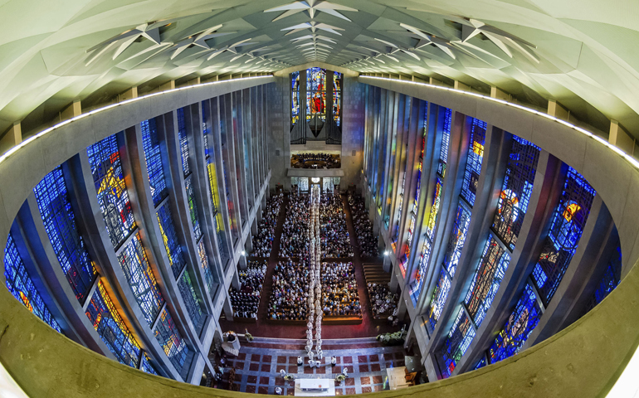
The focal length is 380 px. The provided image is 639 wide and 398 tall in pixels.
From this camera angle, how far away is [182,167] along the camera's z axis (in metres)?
13.2

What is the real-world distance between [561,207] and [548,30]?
19.3 feet

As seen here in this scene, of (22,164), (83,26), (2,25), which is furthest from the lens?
(22,164)

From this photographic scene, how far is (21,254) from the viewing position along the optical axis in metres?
6.71

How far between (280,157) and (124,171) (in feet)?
84.5

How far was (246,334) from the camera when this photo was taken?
17.7m

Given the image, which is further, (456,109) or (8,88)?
(456,109)

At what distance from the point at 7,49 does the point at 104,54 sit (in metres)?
2.76

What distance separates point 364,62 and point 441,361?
44.1 ft

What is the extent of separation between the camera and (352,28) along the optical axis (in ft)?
27.3

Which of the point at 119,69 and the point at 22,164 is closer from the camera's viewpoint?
the point at 22,164

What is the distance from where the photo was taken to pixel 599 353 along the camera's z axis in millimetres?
1859

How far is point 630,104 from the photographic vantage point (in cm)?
416

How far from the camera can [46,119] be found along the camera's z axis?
695cm

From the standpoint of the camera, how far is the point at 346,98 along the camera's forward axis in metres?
34.6

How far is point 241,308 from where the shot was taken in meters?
19.5

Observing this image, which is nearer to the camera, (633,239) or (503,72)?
(633,239)

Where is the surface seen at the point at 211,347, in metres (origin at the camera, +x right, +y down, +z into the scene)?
(-4.81, 6.59, 16.97)

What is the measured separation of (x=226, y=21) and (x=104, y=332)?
26.2ft

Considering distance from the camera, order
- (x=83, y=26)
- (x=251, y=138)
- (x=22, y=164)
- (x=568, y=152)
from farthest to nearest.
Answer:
(x=251, y=138) → (x=568, y=152) → (x=22, y=164) → (x=83, y=26)

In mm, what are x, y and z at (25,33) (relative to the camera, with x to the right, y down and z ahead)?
(-2217, -1248, 2877)

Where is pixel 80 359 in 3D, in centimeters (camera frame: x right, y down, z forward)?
(-124, 83, 198)

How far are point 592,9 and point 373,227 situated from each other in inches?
1055
